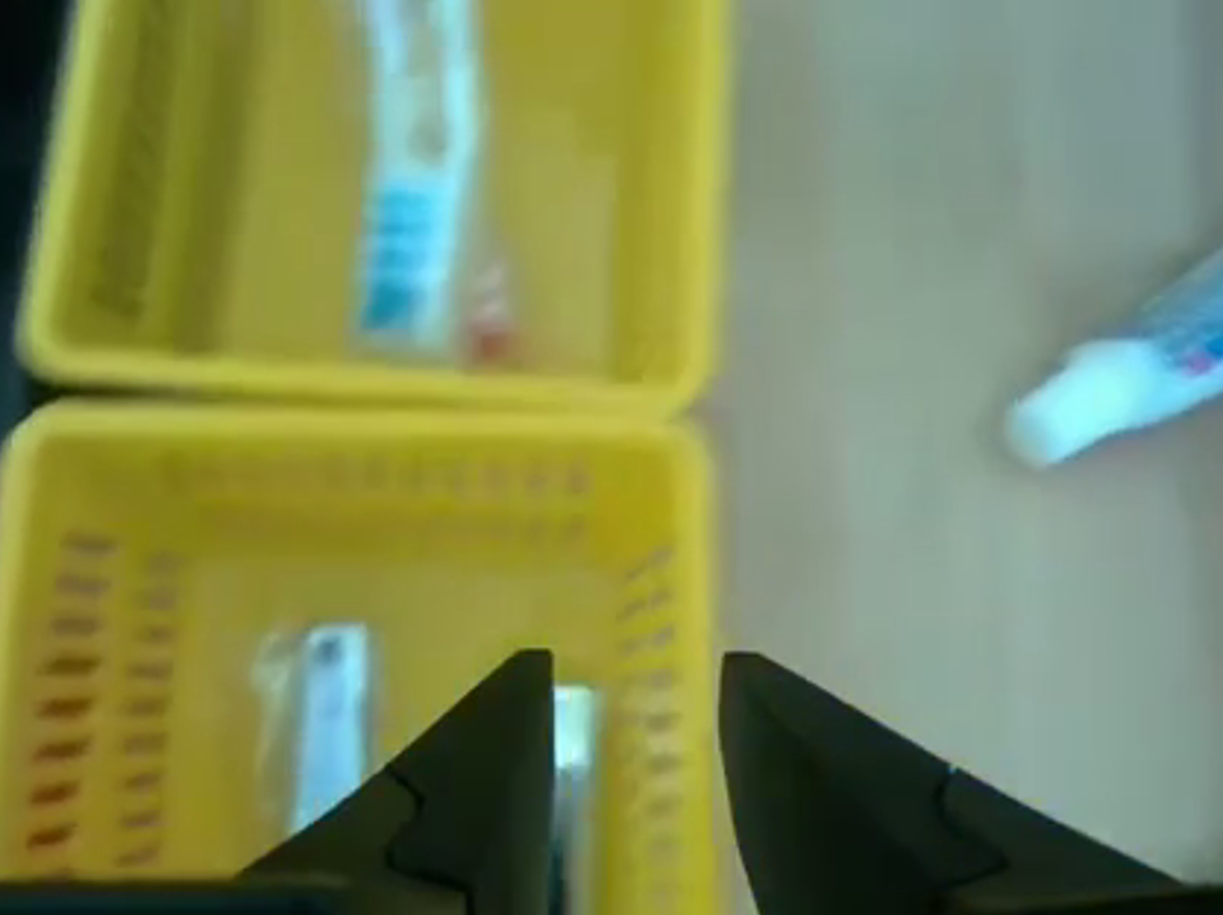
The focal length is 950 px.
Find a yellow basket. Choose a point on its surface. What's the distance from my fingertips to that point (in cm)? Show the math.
Where the fingertips would meet: at (644, 703), depth ≈ 11.0 cm
Yellow basket: at (192, 297), depth ≈ 19.7 cm
Forward = object depth - fingertip depth = 19.7 - 11.0 = 8.7 cm
Right of the fingertips ≈ -8.6 cm
Down from the fingertips ≈ -6.9 cm
Distance = sqrt(forward^2 + right^2 + down^2) = sqrt(8.7^2 + (-8.6)^2 + (-6.9)^2) = 14.0 cm
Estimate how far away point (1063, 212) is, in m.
0.224
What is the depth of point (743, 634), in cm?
20.4
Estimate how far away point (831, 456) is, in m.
0.212
